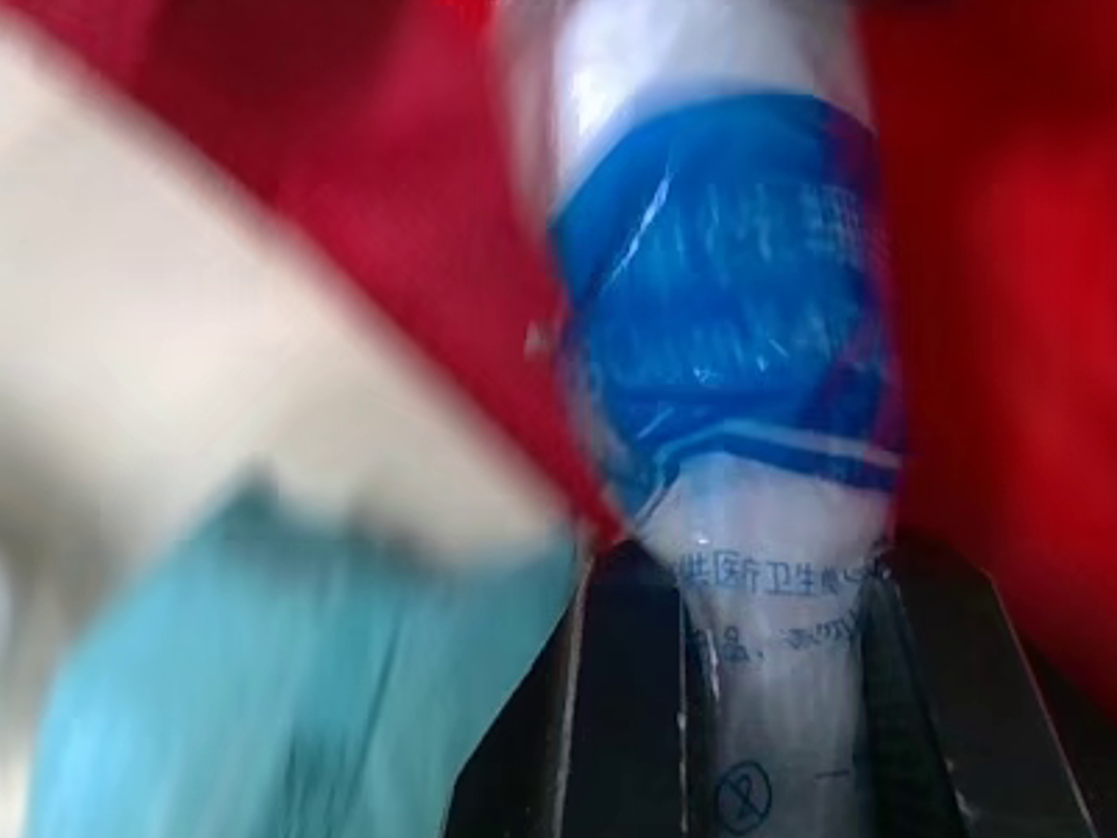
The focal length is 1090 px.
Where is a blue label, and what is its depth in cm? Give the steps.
Position in the image: (720, 246)
Edges: (573, 314), (876, 286)
Size in the image = √((876 − 573)² + (314 − 286)²) = 304 px
Actual size ≈ 2.4 cm
Distance from the camera = focal length × actual size ÷ size in the image = 1090 × 2.4 ÷ 304 = 8.6 cm
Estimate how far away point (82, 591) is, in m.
0.175
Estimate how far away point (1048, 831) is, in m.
0.059
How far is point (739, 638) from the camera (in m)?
0.073
